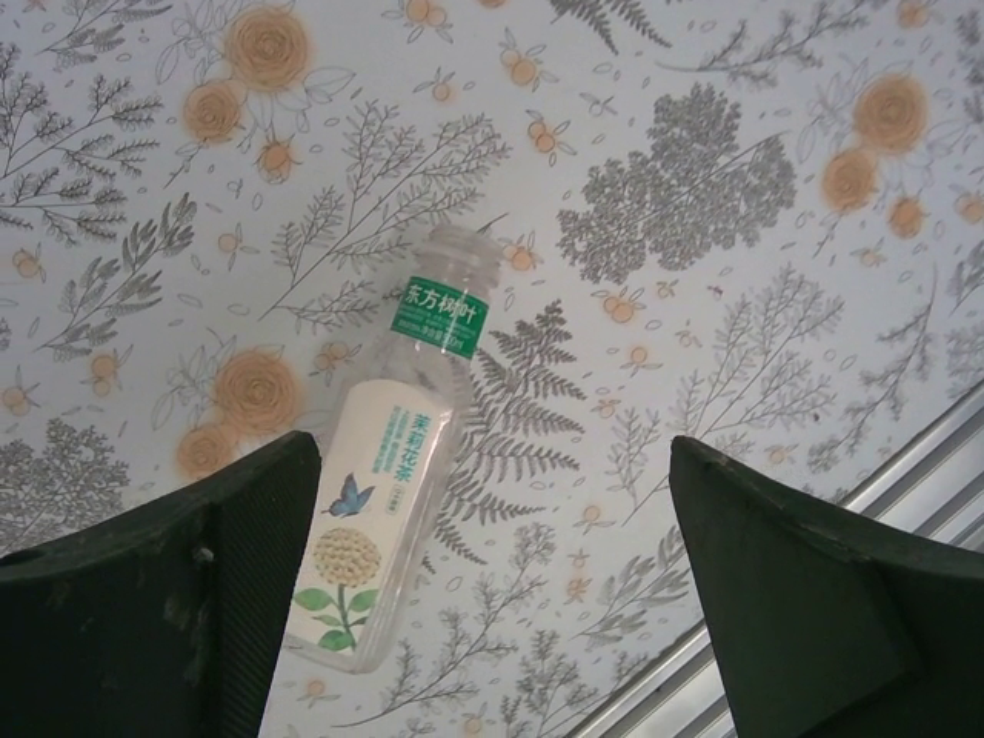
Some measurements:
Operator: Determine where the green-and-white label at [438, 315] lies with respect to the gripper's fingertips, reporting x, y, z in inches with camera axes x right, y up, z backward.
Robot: (-0.9, 1.7, -4.7)
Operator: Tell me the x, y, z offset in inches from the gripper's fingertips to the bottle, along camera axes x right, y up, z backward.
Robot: (-1.7, -0.7, -4.2)
